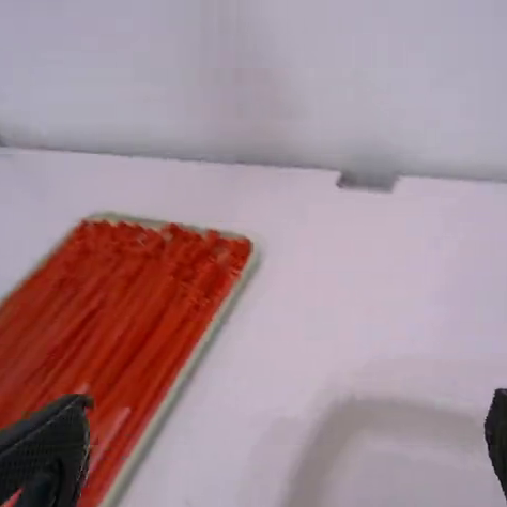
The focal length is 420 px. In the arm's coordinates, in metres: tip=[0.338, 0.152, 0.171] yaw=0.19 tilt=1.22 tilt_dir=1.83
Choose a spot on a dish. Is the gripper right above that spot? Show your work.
Dish: pixel (394, 448)
Spot straight below the gripper: below the image
Gap right in the image ~ 0.025 m
Gap up in the image ~ 0.061 m
Image right, in the arm's axes = (cos(yaw), sin(yaw)) = (cos(0.19), sin(0.19)) = (0.982, 0.189)
Image up, in the arm's axes = (-sin(yaw), cos(yaw)) = (-0.189, 0.982)
Move = gap right * image right + gap up * image up = 0.025 * (0.982, 0.189) + 0.061 * (-0.189, 0.982) = (0.013, 0.065) m
Goal = tip + move = (0.338, 0.152) + (0.013, 0.065) = (0.351, 0.217) m
Distance to move = sqrt(0.013**2 + 0.065**2) = 0.066 m
Lined up (within 0.02 m)? 0.066 >= 0.02, so no
